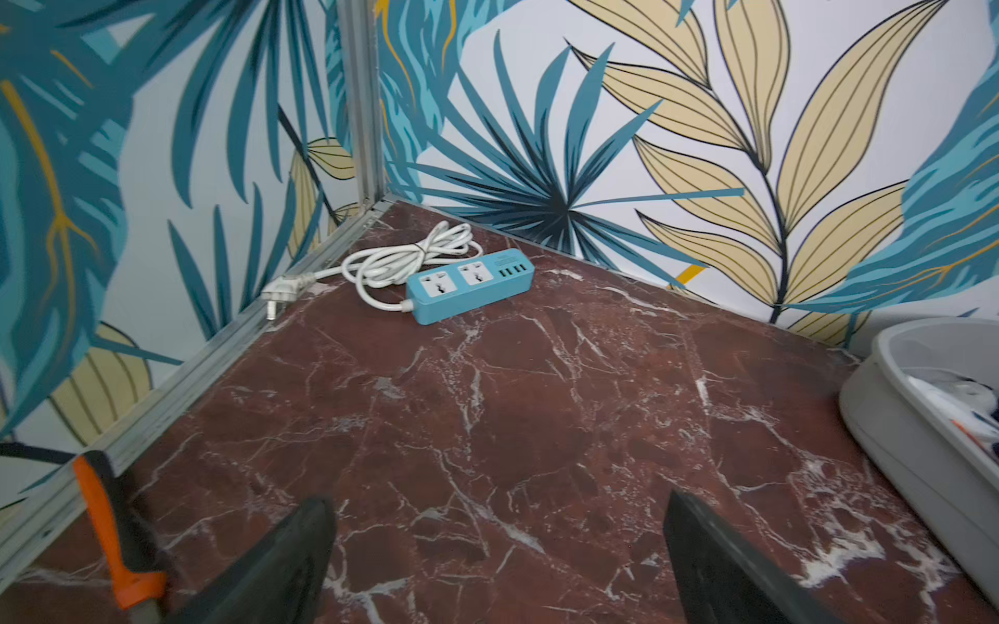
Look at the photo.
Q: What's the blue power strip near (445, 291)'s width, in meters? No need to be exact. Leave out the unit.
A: 0.05
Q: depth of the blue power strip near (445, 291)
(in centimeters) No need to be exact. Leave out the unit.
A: 39
